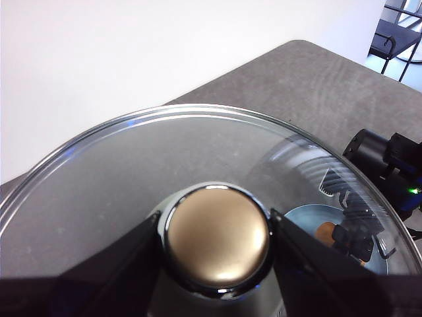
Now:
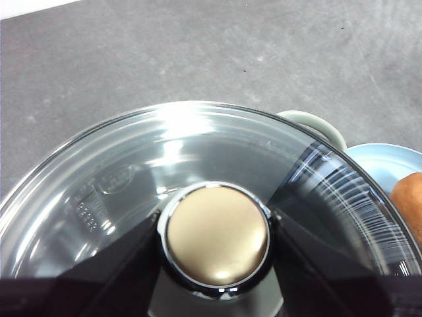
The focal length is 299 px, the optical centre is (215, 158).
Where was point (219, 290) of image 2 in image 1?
moved
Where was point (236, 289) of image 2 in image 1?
moved
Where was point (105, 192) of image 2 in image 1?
hidden
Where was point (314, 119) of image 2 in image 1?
hidden
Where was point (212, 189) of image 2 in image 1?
moved
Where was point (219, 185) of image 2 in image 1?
moved
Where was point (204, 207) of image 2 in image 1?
moved
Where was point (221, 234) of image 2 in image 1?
moved
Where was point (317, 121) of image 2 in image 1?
hidden
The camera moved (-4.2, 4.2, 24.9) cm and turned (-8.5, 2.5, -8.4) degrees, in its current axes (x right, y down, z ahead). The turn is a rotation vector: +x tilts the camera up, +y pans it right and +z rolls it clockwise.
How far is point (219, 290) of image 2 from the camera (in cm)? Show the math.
Same point in image 1: it moved, so can't triangulate
Depth by eye ≈ 9.6 cm
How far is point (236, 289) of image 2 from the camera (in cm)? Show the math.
Same point in image 1: it moved, so can't triangulate
Depth by eye ≈ 9.7 cm
